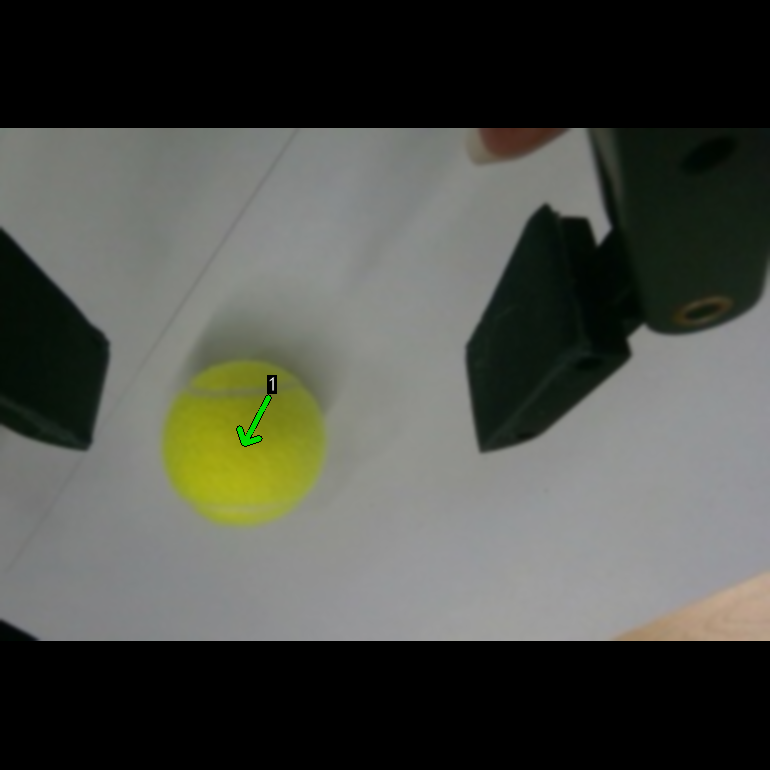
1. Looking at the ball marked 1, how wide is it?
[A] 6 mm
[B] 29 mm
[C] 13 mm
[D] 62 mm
D
